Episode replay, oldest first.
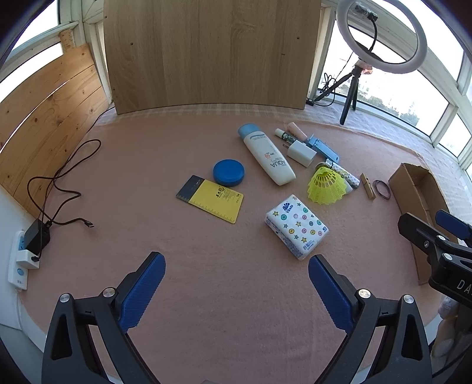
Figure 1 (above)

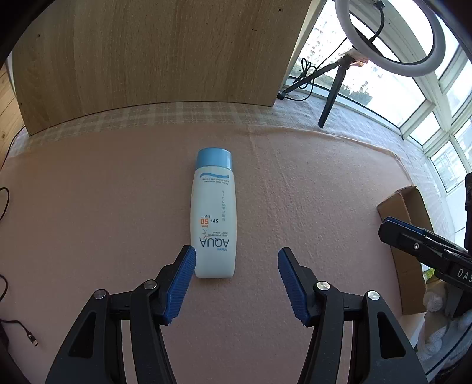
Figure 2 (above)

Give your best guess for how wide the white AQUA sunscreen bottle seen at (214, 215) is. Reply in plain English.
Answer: The white AQUA sunscreen bottle seen at (214, 215) is roughly 40 millimeters across.
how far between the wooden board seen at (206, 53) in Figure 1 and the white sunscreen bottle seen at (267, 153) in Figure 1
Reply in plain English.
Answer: The Euclidean distance from the wooden board seen at (206, 53) in Figure 1 to the white sunscreen bottle seen at (267, 153) in Figure 1 measures 300 millimeters.
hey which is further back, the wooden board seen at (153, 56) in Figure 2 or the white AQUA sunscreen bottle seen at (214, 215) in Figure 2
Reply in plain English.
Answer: Of the wooden board seen at (153, 56) in Figure 2 and the white AQUA sunscreen bottle seen at (214, 215) in Figure 2, the one sitting further away is the wooden board.
